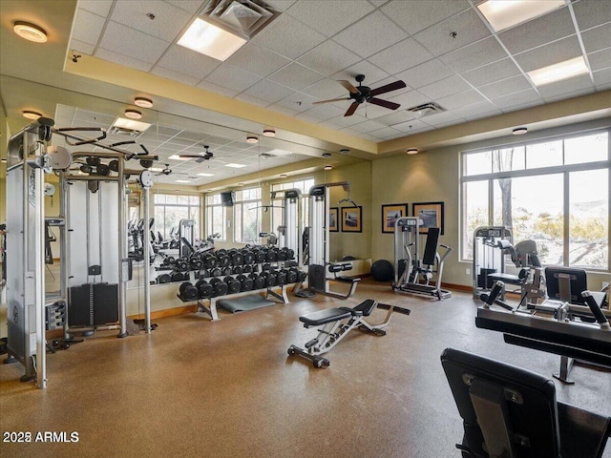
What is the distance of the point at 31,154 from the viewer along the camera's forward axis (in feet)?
8.98

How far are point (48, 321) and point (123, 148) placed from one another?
4.56m

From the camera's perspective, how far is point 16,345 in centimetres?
290

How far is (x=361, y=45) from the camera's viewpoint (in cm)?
341

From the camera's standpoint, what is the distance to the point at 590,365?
119 inches

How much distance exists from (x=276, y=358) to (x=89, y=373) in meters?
1.70

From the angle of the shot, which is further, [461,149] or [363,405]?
[461,149]

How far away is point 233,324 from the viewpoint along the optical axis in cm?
431

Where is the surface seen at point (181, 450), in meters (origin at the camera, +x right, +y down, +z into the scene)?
(-0.74, 1.33, 1.91)

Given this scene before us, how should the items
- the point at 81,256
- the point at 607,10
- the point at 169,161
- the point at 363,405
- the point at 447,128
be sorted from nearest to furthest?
the point at 363,405 → the point at 607,10 → the point at 81,256 → the point at 447,128 → the point at 169,161

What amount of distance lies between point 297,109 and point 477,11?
291cm

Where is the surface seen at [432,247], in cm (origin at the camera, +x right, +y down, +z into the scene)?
(243, 35, 608)

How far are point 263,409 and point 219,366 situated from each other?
34.5 inches

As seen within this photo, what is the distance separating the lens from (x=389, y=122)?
19.4 feet

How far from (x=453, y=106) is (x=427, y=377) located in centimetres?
425

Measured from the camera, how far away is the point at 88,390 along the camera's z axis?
2604mm

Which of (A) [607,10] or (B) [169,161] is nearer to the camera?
(A) [607,10]

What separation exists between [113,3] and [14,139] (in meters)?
1.54

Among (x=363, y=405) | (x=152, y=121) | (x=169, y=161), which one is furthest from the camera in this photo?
(x=169, y=161)

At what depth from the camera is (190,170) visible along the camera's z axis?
7.34m

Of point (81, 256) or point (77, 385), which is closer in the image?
point (77, 385)

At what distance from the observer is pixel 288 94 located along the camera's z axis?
4.69 metres

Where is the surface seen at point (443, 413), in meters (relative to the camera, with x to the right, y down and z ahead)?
(0.99, 1.32, 2.28)
